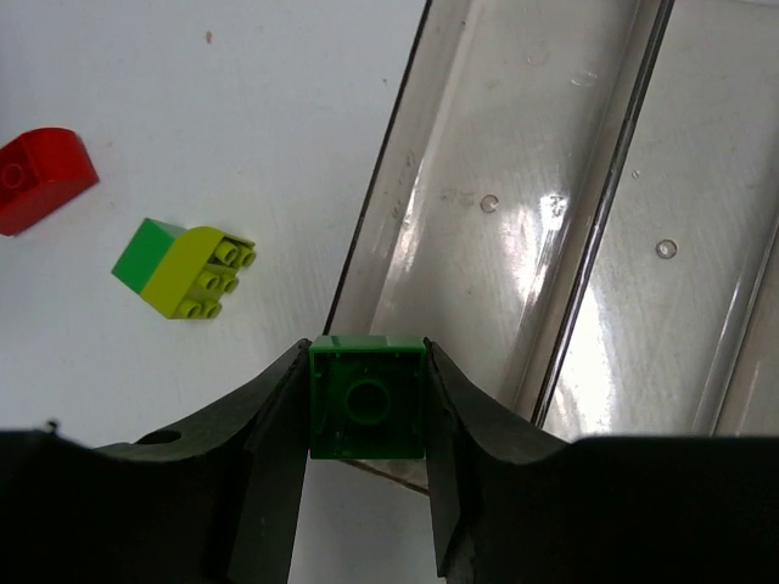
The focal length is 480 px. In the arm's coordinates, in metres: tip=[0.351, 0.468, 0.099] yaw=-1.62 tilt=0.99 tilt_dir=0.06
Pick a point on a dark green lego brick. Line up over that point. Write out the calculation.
Dark green lego brick: pixel (368, 411)
Where the gripper would land: (369, 352)
Offset right in the picture ≈ 0.003 m
Offset up in the picture ≈ -0.017 m
Picture right, in the arm's axes = (cos(yaw), sin(yaw)) = (cos(-1.62), sin(-1.62)) = (-0.049, -0.999)
Picture up, in the arm's axes = (-sin(yaw), cos(yaw)) = (0.999, -0.049)
Move = offset right × picture right + offset up × picture up = 0.003 × (-0.049, -0.999) + (-0.017) × (0.999, -0.049) = (-0.017, -0.002) m
Target = tip + move = (0.351, 0.468) + (-0.017, -0.002) = (0.334, 0.466) m
Distance to move = √((-0.017)² + (-0.002)²) = 0.017 m
Lined up to begin with (within 0.02 m)? 0.017 < 0.02, so yes
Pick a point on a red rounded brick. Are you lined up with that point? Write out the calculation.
Red rounded brick: pixel (43, 178)
Where the gripper would land: (369, 352)
Offset right in the picture ≈ -0.183 m
Offset up in the picture ≈ 0.085 m
Picture right, in the arm's axes = (cos(yaw), sin(yaw)) = (cos(-1.62), sin(-1.62)) = (-0.049, -0.999)
Picture up, in the arm's axes = (-sin(yaw), cos(yaw)) = (0.999, -0.049)
Move = offset right × picture right + offset up × picture up = -0.183 × (-0.049, -0.999) + 0.085 × (0.999, -0.049) = (0.094, 0.179) m
Target = tip + move = (0.351, 0.468) + (0.094, 0.179) = (0.445, 0.647) m
Distance to move = √(0.094² + 0.179²) = 0.202 m
Lined up (within 0.02 m)? 0.202 ≥ 0.02, so no
